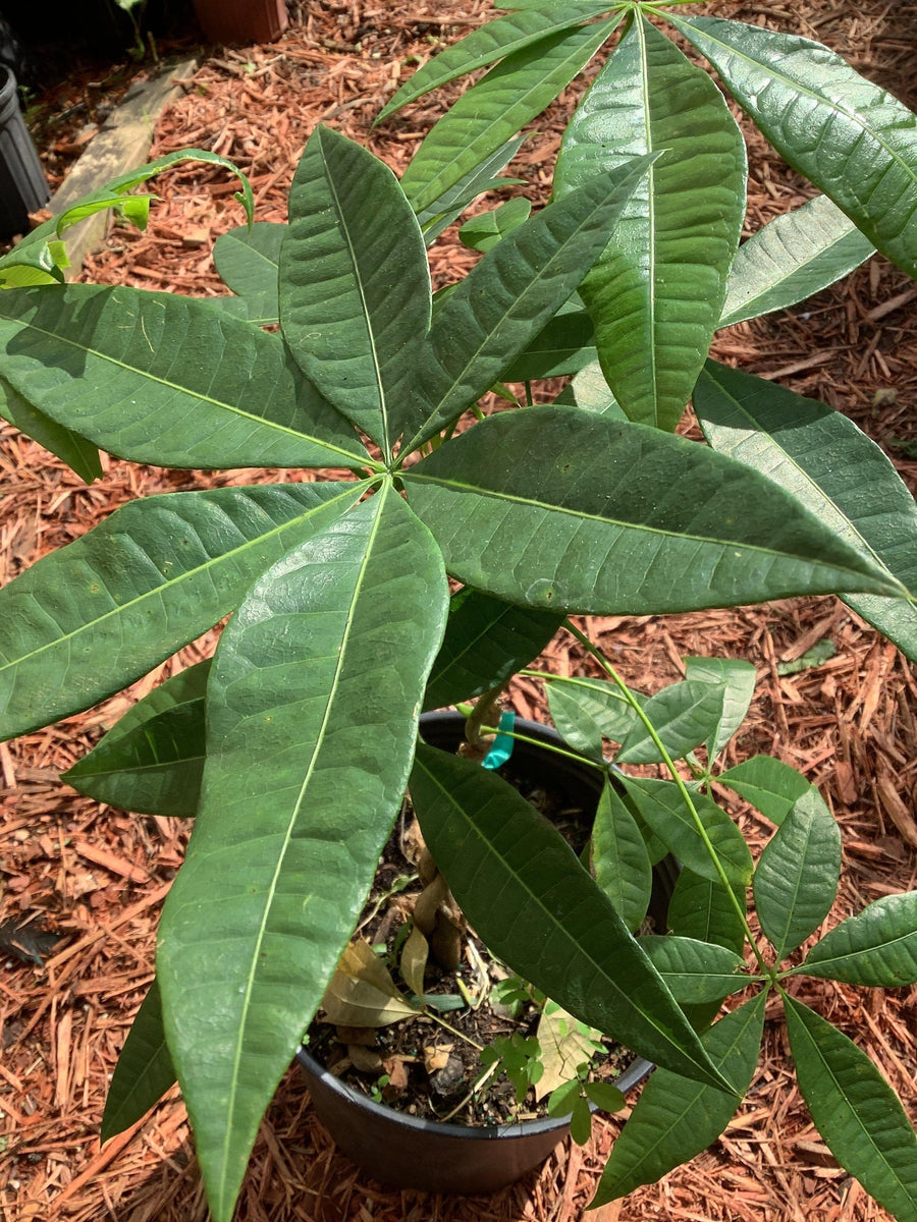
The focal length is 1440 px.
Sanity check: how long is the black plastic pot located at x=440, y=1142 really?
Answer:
~269 millimeters
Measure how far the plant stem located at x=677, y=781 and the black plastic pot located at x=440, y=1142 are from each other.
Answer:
~268 millimeters
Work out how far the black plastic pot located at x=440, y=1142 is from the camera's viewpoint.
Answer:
~779 millimeters
